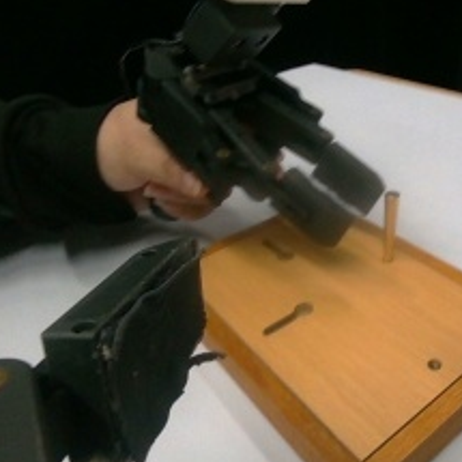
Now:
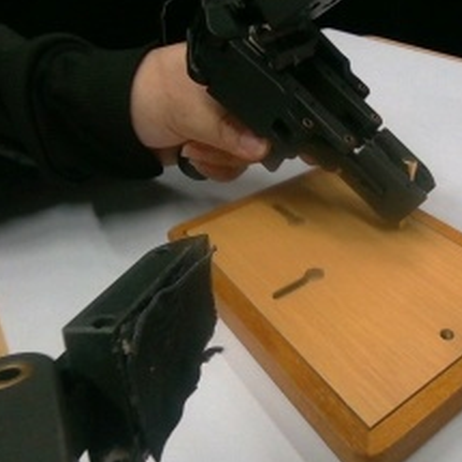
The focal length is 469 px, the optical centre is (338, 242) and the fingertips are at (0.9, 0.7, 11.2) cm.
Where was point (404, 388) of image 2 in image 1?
[394, 420]
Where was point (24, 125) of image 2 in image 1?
[2, 180]
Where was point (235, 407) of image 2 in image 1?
[229, 443]
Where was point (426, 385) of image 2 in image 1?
[415, 416]
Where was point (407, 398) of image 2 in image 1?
[397, 430]
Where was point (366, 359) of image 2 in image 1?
[356, 393]
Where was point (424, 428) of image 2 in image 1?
[415, 459]
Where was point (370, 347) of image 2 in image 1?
[360, 380]
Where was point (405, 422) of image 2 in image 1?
[395, 454]
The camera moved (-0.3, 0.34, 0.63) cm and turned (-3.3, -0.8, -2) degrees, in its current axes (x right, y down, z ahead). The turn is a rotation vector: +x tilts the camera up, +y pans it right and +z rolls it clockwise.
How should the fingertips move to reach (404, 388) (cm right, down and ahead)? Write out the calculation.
In image 1: (394, 420)
Lens distortion: small
Corrected for the turn = (394, 420) rotated by (3.3, 0.8, 2) degrees = (394, 392)
Disparity in x = 394 - 404 = -10 px
Pixels from centre = 394 - 338 = 56 px
Depth = (focal length * move right - pixels from centre * move ahead) / disparity = (469 * (-0.3) - 56 * 0.63) / (-10) = (-140.7 - 35.28) / (-10) = -175.98 / (-10) = 17.6 cm
Right of the camera = (x - centre x) * depth / focal length = (404 - 338) * 17.6 / 469 = 2.5 cm
Down from the camera = (y - centre y) * depth / focal length = (388 - 242) * 17.6 / 469 = 5.5 cm
From the fingertips = (right, down, depth) - fingertips = (2.5, 5.5, 17.6) - (0.9, 0.7, 11.2) = (1.6, 4.8, 6.4) cm
Between the fingers? no
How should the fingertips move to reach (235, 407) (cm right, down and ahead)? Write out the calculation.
In image 1: (229, 443)
Lens distortion: small
Corrected for the turn = (229, 443) rotated by (3.3, 0.8, 2) degrees = (232, 408)
Disparity in x = 232 - 235 = -3 px, too small to triangulate
Depth by eye ~ 19.3 cm
Right of the camera = (x - centre x) * depth / focal length = (235 - 338) * 19.3 / 469 = -4.2 cm
Down from the camera = (y - centre y) * depth / focal length = (407 - 242) * 19.3 / 469 = 6.8 cm
From the fingertips = (right, down, depth) - fingertips = (-4.2, 6.8, 19.3) - (0.9, 0.7, 11.2) = (-5.1, 6.1, 8.1) cm
Between the fingers? no
